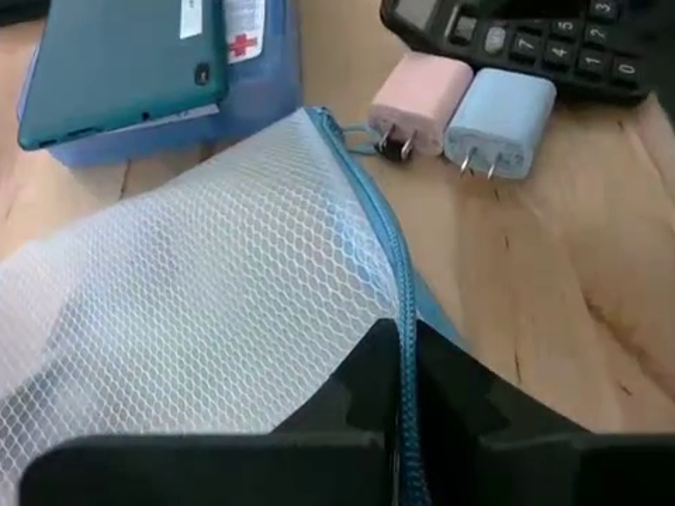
The real-world distance between the black calculator located at 523,44 and the blue charger located at 502,124 is approximately 5.8 centimetres.
Measured point to point, the surface at 51,86 and the pink charger located at 418,104 are 19.3 centimetres apart.
The black calculator located at 523,44 appears at a camera distance of 23.6 centimetres.
